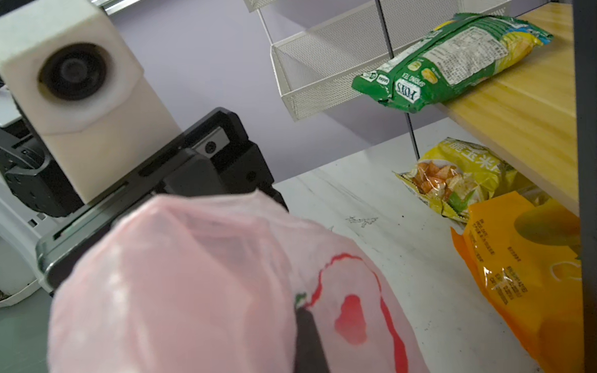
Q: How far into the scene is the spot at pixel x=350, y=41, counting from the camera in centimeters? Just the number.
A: 56.5
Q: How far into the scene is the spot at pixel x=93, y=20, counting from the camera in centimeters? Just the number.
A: 9.4
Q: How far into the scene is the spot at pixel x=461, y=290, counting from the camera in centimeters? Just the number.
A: 38.2
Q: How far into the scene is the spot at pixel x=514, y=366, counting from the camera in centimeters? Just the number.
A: 31.7
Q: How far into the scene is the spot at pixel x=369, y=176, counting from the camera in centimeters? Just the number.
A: 58.3
